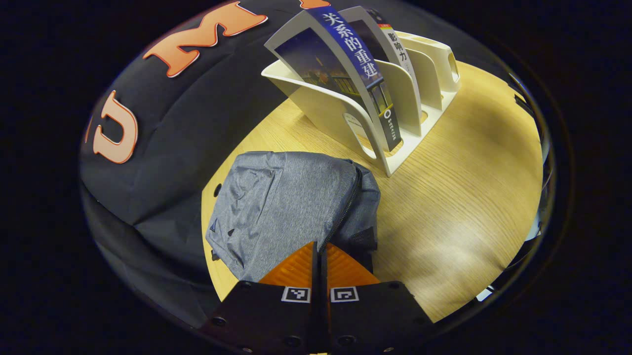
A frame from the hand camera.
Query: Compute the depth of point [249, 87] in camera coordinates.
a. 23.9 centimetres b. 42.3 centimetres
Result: b. 42.3 centimetres
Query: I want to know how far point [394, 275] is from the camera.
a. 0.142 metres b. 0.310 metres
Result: a. 0.142 metres
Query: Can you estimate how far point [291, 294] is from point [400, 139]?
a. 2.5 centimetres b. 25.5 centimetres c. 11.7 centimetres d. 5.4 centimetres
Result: b. 25.5 centimetres
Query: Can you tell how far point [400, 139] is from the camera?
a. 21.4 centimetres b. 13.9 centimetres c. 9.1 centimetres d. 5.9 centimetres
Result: a. 21.4 centimetres
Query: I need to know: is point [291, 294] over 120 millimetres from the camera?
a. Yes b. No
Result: b. No
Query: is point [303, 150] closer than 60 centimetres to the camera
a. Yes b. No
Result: a. Yes
